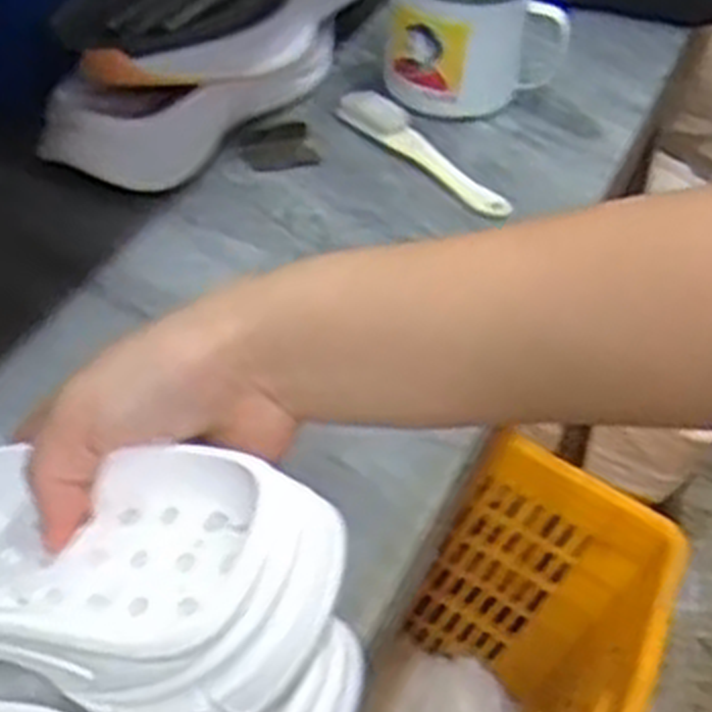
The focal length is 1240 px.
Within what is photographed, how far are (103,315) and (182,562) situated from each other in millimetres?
324

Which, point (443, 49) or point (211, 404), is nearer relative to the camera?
point (211, 404)

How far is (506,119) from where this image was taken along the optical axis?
0.919m

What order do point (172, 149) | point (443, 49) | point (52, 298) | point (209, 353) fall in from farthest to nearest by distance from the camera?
point (443, 49)
point (172, 149)
point (52, 298)
point (209, 353)

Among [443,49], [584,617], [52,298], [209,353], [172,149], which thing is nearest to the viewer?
[209,353]

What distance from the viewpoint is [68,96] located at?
0.781m

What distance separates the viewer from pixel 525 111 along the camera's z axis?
36.69 inches

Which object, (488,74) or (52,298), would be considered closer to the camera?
(52,298)

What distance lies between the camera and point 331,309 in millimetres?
401

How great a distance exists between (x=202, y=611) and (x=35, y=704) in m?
0.075

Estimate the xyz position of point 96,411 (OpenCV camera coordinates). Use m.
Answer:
(-0.084, 0.018, 0.406)

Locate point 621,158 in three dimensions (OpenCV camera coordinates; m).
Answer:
(0.192, -0.144, 0.896)

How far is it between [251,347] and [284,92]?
507mm

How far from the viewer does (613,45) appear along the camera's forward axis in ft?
3.368

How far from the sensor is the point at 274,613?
377 mm

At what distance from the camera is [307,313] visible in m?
0.402

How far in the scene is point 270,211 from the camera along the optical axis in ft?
2.627

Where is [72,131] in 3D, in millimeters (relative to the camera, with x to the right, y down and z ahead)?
(-178, -141, 778)

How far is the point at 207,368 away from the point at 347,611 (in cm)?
18.3

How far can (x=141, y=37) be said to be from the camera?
0.810 m

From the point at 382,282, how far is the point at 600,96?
629 mm

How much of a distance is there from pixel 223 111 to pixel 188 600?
46.9 cm

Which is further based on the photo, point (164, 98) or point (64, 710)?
point (164, 98)
